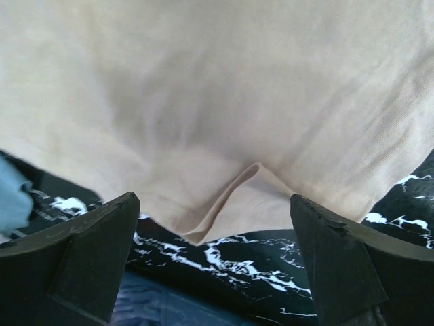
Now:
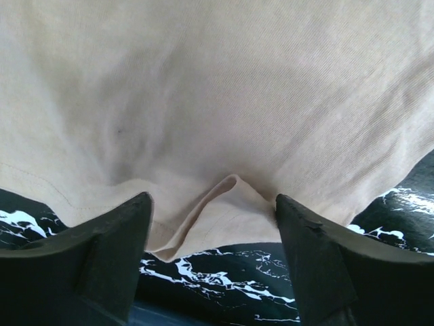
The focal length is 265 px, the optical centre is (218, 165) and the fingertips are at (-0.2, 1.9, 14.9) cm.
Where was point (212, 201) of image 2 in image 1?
[238, 187]
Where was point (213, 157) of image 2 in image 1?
[239, 146]
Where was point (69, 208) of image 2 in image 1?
[113, 194]
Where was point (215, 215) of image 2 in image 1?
[241, 202]
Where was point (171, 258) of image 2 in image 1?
[200, 241]
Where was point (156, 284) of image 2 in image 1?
[186, 272]
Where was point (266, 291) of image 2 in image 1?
[291, 283]
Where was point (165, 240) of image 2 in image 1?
[196, 224]
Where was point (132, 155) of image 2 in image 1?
[169, 143]
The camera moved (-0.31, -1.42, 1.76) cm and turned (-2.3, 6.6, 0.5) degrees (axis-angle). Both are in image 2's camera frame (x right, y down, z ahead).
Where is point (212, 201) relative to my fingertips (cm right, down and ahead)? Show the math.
Match in image 1: (238, 187)
Lens distortion: small
Without the rotation = (238, 187) rotated by (2.3, -6.6, -0.5) degrees = (208, 176)
Disparity in y = 176 - 201 = -25 px
Pixels from centre = 176 - 165 = 11 px
Depth = (focal length * move down - pixels from centre * move ahead) / disparity = (265 * (-1.42) - 11 * 1.76) / (-25) = (-376.3 - 19.36) / (-25) = -395.66 / (-25) = 15.8 cm
Right of the camera = (x - centre x) * depth / focal length = (212 - 218) * 15.8 / 265 = -0.4 cm
Down from the camera = (y - centre y) * depth / focal length = (201 - 165) * 15.8 / 265 = 2.1 cm
From the fingertips = (right, down, depth) - fingertips = (-0.4, 2.1, 15.8) - (-0.2, 1.9, 14.9) = (-0.2, 0.2, 0.9) cm
Between the fingers? yes
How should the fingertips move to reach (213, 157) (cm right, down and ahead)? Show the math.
Match in image 1: (239, 146)
Lens distortion: small
Without the rotation = (239, 146) rotated by (2.3, -6.6, -0.5) degrees = (208, 135)
Disparity in y = 135 - 157 = -22 px
Pixels from centre = 135 - 165 = -30 px
Depth = (focal length * move down - pixels from centre * move ahead) / disparity = (265 * (-1.42) - (-30) * 1.76) / (-22) = (-376.3 - (-52.8)) / (-22) = -323.5 / (-22) = 14.7 cm
Right of the camera = (x - centre x) * depth / focal length = (213 - 218) * 14.7 / 265 = -0.3 cm
Down from the camera = (y - centre y) * depth / focal length = (157 - 165) * 14.7 / 265 = -0.4 cm
From the fingertips = (right, down, depth) - fingertips = (-0.3, -0.4, 14.7) - (-0.2, 1.9, 14.9) = (-0.1, -2.3, -0.2) cm
Between the fingers? no
